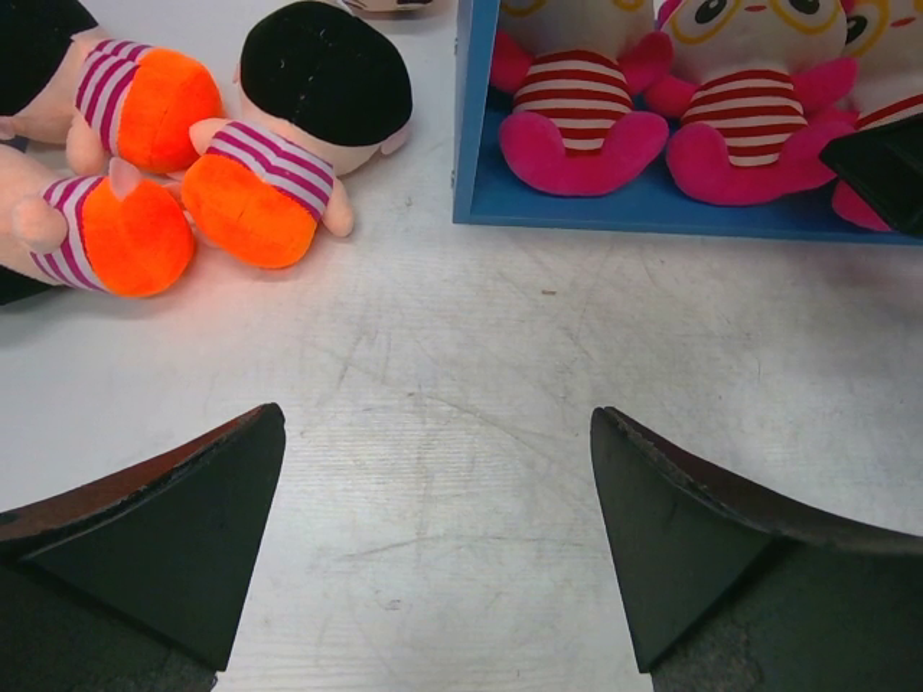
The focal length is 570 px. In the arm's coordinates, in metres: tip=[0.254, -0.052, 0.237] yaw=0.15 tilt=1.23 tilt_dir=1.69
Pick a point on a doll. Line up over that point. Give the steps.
Doll: pixel (757, 80)
Going straight down, the gripper lands at: (429, 497)
Gap right in the picture: about 0.209 m
Gap up in the picture: about 0.264 m
Picture right, in the arm's axes = (cos(yaw), sin(yaw)) = (cos(0.15), sin(0.15)) = (0.989, 0.149)
Picture up, in the arm's axes = (-sin(yaw), cos(yaw)) = (-0.149, 0.989)
Move = gap right * picture right + gap up * picture up = 0.209 * (0.989, 0.149) + 0.264 * (-0.149, 0.989) = (0.167, 0.292) m
Target = tip + move = (0.254, -0.052) + (0.167, 0.292) = (0.421, 0.240) m
Distance to move = sqrt(0.167^2 + 0.292^2) = 0.336 m
Lined up before moving (within 0.02 m)? 0.336 >= 0.02, so no
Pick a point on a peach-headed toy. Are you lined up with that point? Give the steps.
Peach-headed toy: pixel (113, 234)
Going straight down, the gripper lands at: (429, 497)
Gap right in the picture: about -0.186 m
Gap up in the picture: about 0.135 m
Picture right, in the arm's axes = (cos(yaw), sin(yaw)) = (cos(0.15), sin(0.15)) = (0.989, 0.149)
Picture up, in the arm's axes = (-sin(yaw), cos(yaw)) = (-0.149, 0.989)
Move = gap right * picture right + gap up * picture up = -0.186 * (0.989, 0.149) + 0.135 * (-0.149, 0.989) = (-0.204, 0.106) m
Target = tip + move = (0.254, -0.052) + (-0.204, 0.106) = (0.050, 0.054) m
Distance to move = sqrt((-0.204)^2 + 0.106^2) = 0.230 m
Lined up (within 0.02 m)? 0.230 >= 0.02, so no
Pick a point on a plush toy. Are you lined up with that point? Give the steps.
Plush toy: pixel (571, 58)
Going straight down, the gripper lands at: (429, 497)
Gap right in the picture: about 0.085 m
Gap up in the picture: about 0.273 m
Picture right, in the arm's axes = (cos(yaw), sin(yaw)) = (cos(0.15), sin(0.15)) = (0.989, 0.149)
Picture up, in the arm's axes = (-sin(yaw), cos(yaw)) = (-0.149, 0.989)
Move = gap right * picture right + gap up * picture up = 0.085 * (0.989, 0.149) + 0.273 * (-0.149, 0.989) = (0.043, 0.283) m
Target = tip + move = (0.254, -0.052) + (0.043, 0.283) = (0.297, 0.231) m
Distance to move = sqrt(0.043^2 + 0.283^2) = 0.286 m
Lined up (within 0.02 m)? 0.286 >= 0.02, so no
